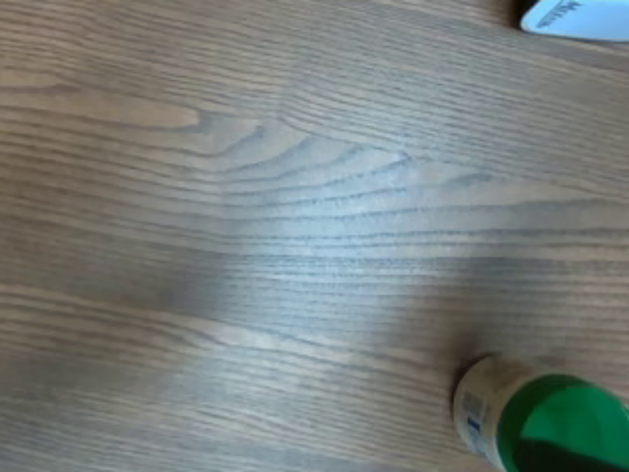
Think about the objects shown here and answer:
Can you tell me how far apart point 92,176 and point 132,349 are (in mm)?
106

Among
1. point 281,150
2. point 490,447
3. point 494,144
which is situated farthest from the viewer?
point 494,144

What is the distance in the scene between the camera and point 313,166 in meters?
0.40

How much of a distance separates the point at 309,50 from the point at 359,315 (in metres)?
0.17

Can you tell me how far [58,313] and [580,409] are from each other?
289mm

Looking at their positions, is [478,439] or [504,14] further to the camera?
[504,14]

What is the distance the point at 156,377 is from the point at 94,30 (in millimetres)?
210

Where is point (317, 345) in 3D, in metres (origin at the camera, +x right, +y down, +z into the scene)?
(0.001, 0.067, 0.400)

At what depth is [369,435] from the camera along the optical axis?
40.7cm

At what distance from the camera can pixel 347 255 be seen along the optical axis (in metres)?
0.40

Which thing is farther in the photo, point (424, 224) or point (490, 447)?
point (424, 224)

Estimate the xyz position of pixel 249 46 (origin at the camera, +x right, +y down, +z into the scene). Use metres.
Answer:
(-0.040, -0.114, 0.390)

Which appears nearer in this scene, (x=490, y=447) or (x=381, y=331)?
(x=490, y=447)

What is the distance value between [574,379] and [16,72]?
13.89 inches

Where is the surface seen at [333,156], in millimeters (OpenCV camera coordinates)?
(10, -49, 401)

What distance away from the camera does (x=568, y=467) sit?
0.26 m

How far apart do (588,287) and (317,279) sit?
17.7 cm

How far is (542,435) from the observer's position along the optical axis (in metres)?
0.34

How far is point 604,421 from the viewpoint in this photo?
0.34 meters

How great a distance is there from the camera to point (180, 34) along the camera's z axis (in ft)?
1.25

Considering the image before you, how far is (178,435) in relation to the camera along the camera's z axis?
1.259ft

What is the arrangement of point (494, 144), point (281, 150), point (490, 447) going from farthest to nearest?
point (494, 144) > point (281, 150) > point (490, 447)

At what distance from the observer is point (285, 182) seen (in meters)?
0.40
